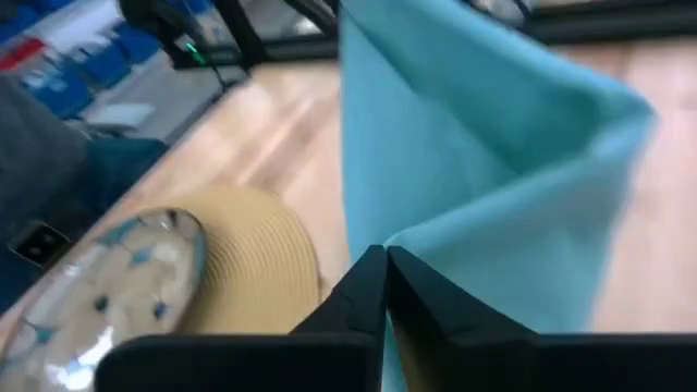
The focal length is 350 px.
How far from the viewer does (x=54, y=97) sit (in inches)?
104.66

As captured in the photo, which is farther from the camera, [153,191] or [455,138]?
[153,191]

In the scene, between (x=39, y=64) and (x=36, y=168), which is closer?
(x=36, y=168)

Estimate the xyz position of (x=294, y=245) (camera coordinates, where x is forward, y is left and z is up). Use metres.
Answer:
(0.325, 0.051, -0.045)

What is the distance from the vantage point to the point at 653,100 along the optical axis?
29.5cm

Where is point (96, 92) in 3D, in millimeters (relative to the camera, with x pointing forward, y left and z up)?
(2882, 2099, 869)

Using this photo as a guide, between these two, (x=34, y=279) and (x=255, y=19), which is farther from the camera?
(x=255, y=19)

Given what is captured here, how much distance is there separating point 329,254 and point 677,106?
311mm

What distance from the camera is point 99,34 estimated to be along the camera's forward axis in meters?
2.939

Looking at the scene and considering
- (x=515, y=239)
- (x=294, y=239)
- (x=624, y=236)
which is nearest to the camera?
(x=515, y=239)

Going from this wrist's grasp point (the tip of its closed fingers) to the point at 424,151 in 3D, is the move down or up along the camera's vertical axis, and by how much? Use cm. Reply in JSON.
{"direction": "up", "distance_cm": 3.9}

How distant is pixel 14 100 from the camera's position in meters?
0.732

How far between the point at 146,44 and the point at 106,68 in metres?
0.428

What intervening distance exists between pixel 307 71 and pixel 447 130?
456 mm

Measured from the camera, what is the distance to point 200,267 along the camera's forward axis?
0.314 m

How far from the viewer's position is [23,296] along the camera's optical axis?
421mm

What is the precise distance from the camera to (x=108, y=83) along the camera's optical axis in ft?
9.668

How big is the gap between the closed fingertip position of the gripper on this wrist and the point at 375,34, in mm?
96

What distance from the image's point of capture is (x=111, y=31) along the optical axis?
2.933 metres

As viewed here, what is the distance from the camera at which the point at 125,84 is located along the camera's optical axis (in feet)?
10.114

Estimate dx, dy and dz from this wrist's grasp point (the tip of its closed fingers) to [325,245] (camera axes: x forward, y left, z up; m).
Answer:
(0.206, 0.033, -0.025)

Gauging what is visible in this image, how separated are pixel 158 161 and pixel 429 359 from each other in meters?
0.570

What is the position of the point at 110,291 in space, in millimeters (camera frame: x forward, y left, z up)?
(355, 244, -96)

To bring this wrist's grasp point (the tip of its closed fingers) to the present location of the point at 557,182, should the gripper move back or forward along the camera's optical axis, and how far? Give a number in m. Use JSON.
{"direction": "forward", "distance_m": 0.020}

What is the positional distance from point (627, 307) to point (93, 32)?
385.7 cm

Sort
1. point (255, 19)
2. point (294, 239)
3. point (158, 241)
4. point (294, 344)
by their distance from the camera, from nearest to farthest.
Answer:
1. point (294, 344)
2. point (294, 239)
3. point (158, 241)
4. point (255, 19)

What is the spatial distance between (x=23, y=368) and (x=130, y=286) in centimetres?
9.9
